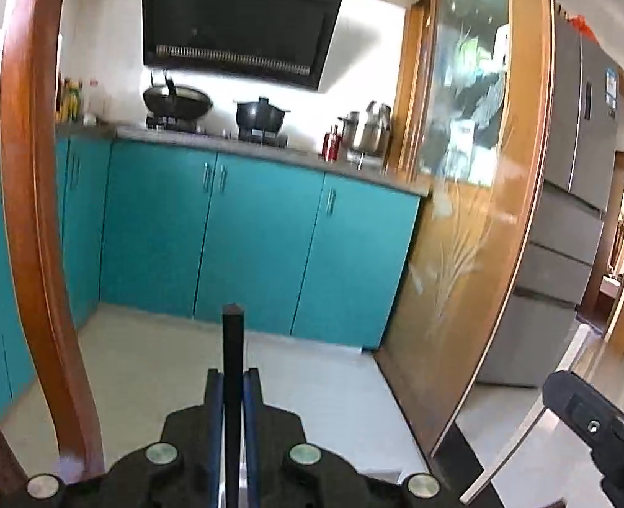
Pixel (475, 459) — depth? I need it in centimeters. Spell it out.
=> One hundred fourteen centimetres.
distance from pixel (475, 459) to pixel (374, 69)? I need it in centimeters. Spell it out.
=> One hundred eighty-eight centimetres.
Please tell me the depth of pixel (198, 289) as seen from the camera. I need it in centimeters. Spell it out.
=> One hundred fifty-one centimetres.
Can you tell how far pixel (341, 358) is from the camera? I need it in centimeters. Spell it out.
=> One hundred sixty-five centimetres.
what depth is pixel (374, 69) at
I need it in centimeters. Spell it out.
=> One hundred ninety centimetres.
